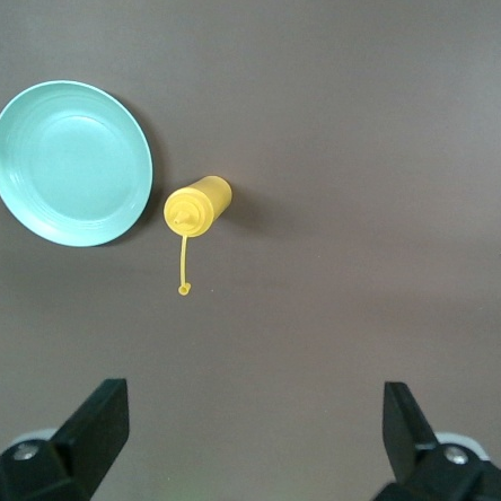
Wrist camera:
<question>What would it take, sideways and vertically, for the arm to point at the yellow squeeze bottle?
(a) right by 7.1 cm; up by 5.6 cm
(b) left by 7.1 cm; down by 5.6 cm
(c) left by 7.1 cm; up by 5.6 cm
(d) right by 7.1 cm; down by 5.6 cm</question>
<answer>(c) left by 7.1 cm; up by 5.6 cm</answer>
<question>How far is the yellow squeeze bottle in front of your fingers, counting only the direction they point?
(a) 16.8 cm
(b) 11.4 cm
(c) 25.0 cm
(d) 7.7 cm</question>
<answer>(c) 25.0 cm</answer>
